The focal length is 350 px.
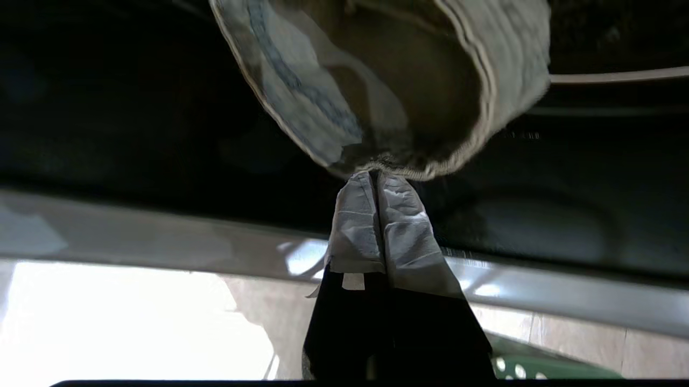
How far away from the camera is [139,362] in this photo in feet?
1.475

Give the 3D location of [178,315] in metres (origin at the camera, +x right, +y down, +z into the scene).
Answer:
(-0.226, 0.164, 0.468)

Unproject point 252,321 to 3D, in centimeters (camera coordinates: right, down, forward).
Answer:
(-13.6, 18.4, 50.4)

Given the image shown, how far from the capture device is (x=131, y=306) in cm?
44.8

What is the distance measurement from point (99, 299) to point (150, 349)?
0.302 feet

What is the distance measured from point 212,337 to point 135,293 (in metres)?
0.117

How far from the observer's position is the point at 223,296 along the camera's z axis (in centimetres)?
49.1

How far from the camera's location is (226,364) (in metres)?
0.488

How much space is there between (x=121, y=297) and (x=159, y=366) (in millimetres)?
105

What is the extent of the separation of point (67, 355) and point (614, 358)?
1109 millimetres

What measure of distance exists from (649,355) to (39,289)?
1.246 m

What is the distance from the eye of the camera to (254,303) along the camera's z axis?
50.9 cm

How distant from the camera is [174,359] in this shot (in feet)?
1.525

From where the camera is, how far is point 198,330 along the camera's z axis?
0.477 m

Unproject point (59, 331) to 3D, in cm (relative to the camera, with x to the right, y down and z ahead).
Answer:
(-34.9, 16.8, 41.9)

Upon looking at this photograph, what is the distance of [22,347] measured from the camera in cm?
40.6

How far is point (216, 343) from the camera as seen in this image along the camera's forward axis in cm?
48.4

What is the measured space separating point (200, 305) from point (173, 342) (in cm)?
5.7
